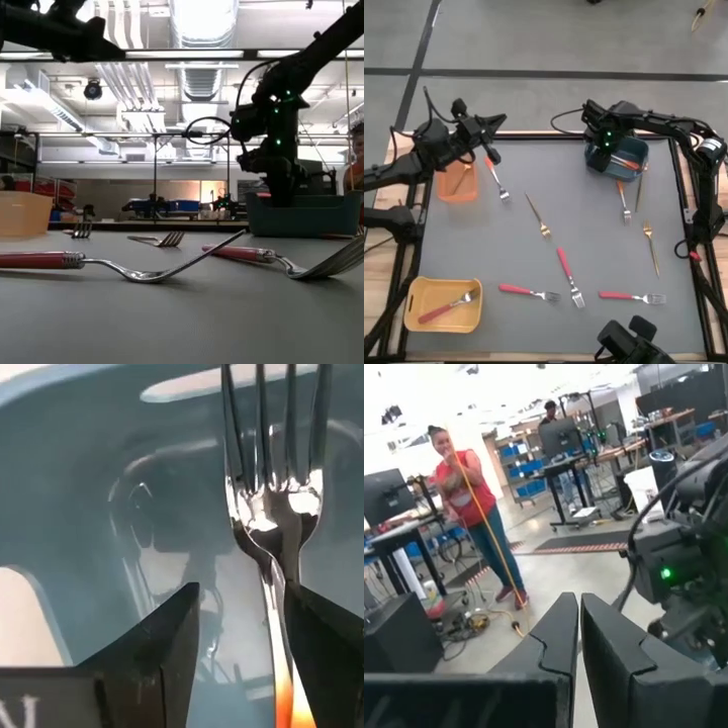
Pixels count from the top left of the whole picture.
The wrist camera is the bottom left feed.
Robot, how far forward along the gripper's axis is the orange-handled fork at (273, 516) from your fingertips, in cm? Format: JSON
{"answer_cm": 3.3}
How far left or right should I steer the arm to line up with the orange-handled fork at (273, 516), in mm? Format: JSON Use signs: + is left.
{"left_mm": -12}
